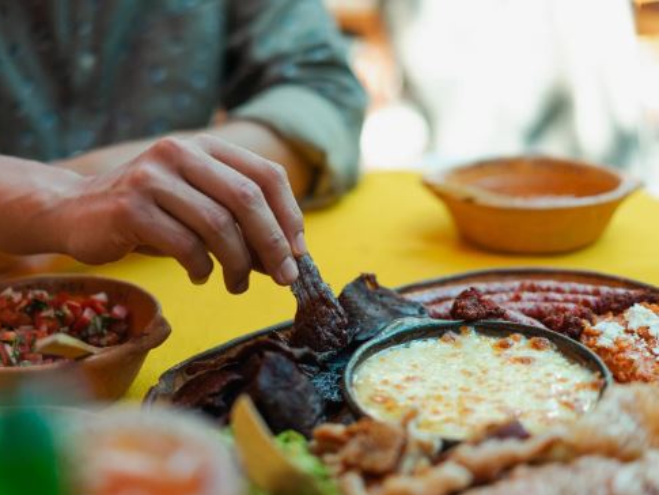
Using depth, how far is the bowl of pico de gallo near 42,335 from the black cast iron skillet near 485,328? Roughly is fine. Reply in plain English. roughly 25 cm
How long is the melted cheese from one end to the other? Roughly is fine. Reply in plain English. Somewhere around 12 cm.
Estimate the actual length of the black cast iron skillet. Roughly is fine. Reply in plain English. About 13 cm.
Next: overall length of the yellow ceramic bowl near 531,203. Roughly is fine. Reply in plain English. It's 15 cm long.
